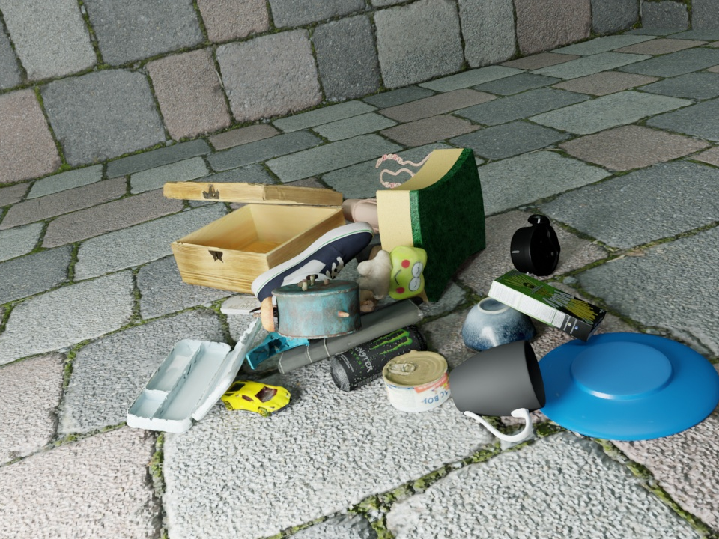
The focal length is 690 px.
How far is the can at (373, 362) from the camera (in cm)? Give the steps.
Edge pixels: (332, 378), (423, 336)
True span parallel to the image plane: about 14.0 cm
Span in the image = sqrt((423 - 332)^2 + (378 - 336)^2) = 100 px
Distance = focal length * true span / span in the image = 690 * 14.0 / 100 = 96.6 cm
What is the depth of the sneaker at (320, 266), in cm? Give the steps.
Edge pixels: (259, 300), (372, 228)
True span parallel to the image plane: about 23.2 cm
Span in the image = sqrt((372 - 259)^2 + (300 - 228)^2) = 134 px
Distance = focal length * true span / span in the image = 690 * 23.2 / 134 = 119.5 cm
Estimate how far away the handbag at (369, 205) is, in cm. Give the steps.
Edge pixels: (431, 152), (376, 232)
True span parallel to the image plane: about 20.1 cm
Span in the image = sqrt((431 - 376)^2 + (232 - 152)^2) = 97 px
Distance = focal length * true span / span in the image = 690 * 20.1 / 97 = 143.0 cm
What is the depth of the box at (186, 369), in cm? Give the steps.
Edge pixels: (256, 319), (169, 432)
True span parallel to the image plane: about 20.7 cm
Span in the image = sqrt((256 - 169)^2 + (432 - 319)^2) = 143 px
Distance = focal length * true span / span in the image = 690 * 20.7 / 143 = 99.9 cm
